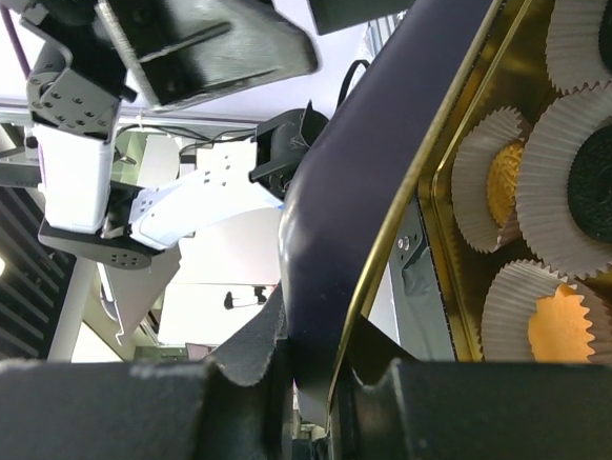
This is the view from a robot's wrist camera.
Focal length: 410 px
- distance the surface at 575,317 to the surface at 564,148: 7.3 cm
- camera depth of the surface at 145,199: 48.9 cm
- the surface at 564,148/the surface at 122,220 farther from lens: the surface at 122,220
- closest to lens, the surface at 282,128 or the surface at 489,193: the surface at 489,193
